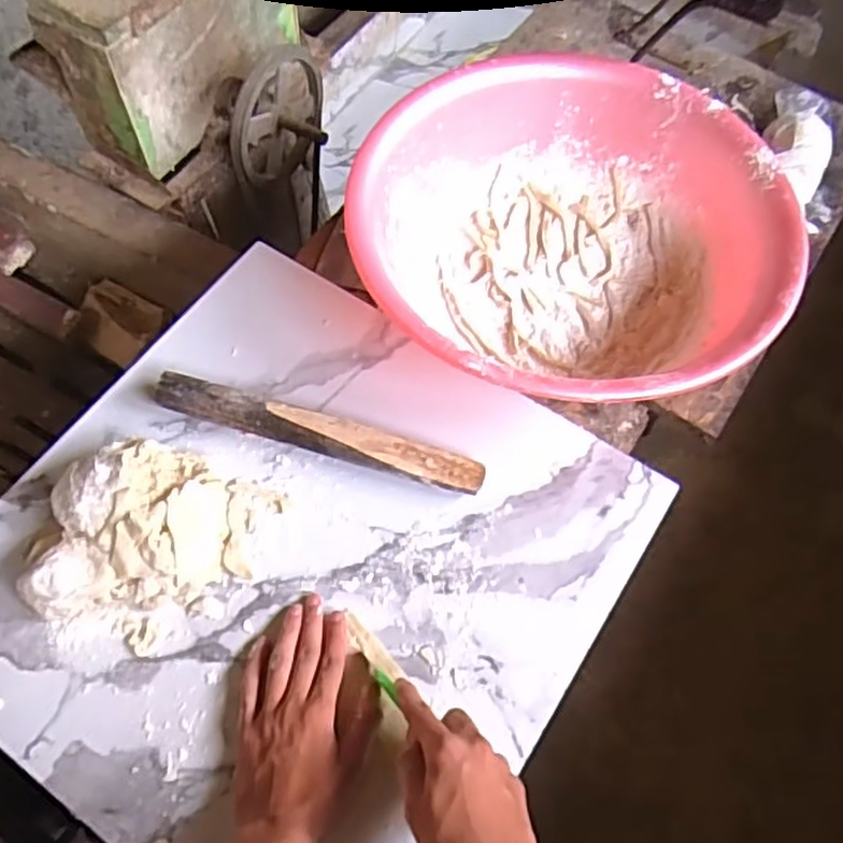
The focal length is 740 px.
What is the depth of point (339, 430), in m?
0.645
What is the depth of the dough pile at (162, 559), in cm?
59.9
